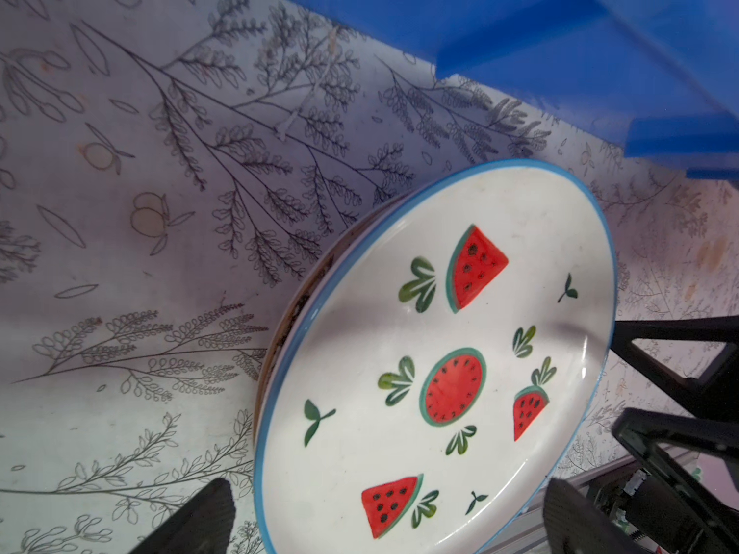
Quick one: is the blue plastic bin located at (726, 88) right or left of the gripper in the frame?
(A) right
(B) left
A
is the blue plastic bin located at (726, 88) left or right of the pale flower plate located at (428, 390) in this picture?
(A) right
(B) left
A
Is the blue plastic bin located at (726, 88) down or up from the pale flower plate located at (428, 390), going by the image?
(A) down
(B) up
B
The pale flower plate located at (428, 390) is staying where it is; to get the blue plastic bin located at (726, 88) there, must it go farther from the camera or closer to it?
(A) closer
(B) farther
B
